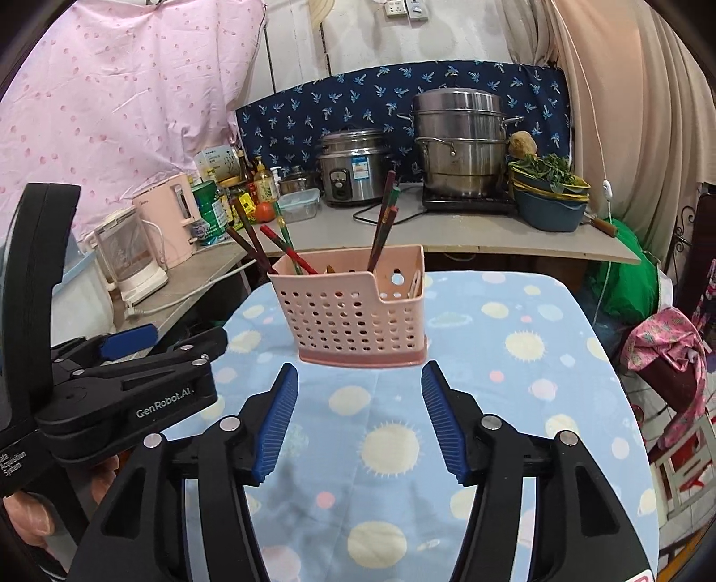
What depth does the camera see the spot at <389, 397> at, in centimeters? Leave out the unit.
32.0
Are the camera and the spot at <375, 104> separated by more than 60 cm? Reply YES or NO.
YES.
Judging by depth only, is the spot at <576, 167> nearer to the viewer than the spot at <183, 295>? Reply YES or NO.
NO.
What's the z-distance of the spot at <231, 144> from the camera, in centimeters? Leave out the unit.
107.1
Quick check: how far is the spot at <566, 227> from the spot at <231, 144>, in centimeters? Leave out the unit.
138.6
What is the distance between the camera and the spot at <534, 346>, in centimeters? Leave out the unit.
33.9
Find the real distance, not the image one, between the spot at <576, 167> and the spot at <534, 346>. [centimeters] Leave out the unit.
87.1
